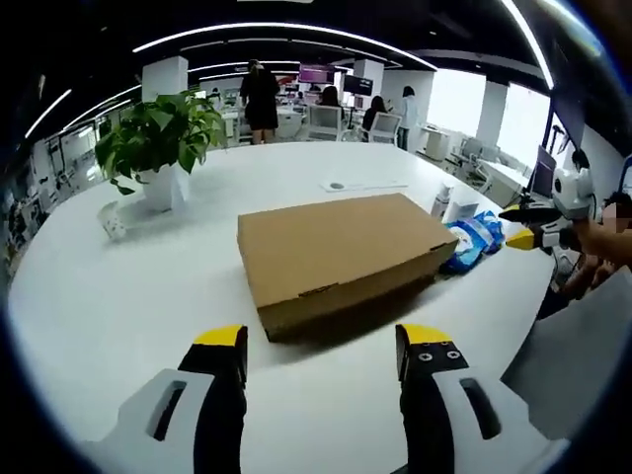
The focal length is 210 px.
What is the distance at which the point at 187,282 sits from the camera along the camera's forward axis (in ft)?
0.921

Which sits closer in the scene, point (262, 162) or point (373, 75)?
point (262, 162)

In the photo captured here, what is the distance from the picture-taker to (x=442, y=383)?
0.173ft

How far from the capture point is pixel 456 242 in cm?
27.7

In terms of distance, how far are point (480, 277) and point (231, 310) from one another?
460 mm

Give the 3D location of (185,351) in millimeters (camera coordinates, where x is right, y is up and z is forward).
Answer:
(-177, -148, 194)

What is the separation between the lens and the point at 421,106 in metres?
4.685

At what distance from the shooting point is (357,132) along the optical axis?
357.3 cm

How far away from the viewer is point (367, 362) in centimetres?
21.7

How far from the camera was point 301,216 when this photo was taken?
0.942ft

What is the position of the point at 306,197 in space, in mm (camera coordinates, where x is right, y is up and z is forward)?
(-42, 96, 527)

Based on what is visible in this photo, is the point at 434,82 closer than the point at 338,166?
No

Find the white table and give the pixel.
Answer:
[128, 296]

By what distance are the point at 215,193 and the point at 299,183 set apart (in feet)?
0.810

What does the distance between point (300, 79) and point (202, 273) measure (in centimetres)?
340.3

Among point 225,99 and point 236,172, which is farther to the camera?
point 225,99

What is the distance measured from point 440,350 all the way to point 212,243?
15.51 inches

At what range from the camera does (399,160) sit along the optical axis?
92.9 cm
